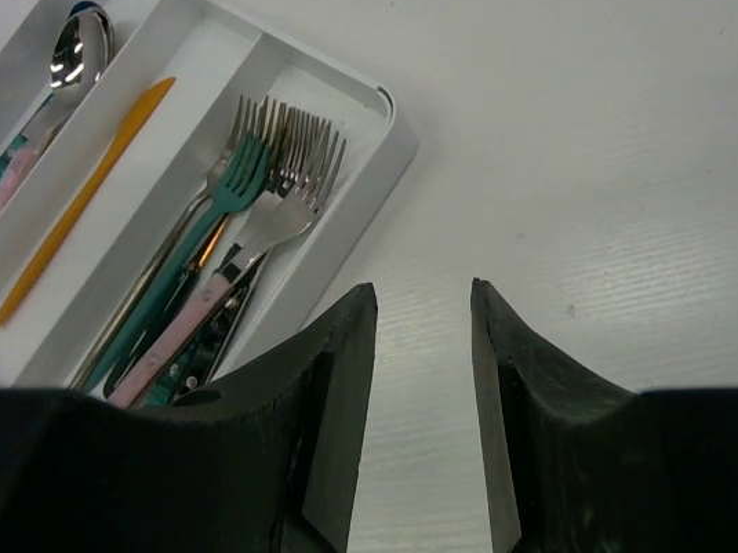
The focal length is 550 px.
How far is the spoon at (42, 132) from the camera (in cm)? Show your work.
Physical size ≈ 13.4 cm
Edges: (7, 202), (103, 11)
Size in pixels = sqrt((103 - 7)^2 + (202 - 11)^2) = 214 px
Distance from the camera = focal length * physical size / size in pixels = 550 * 13.4 / 214 = 34.4 cm
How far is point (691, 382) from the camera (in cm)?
25.0
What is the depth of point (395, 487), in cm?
26.7
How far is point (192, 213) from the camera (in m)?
0.315
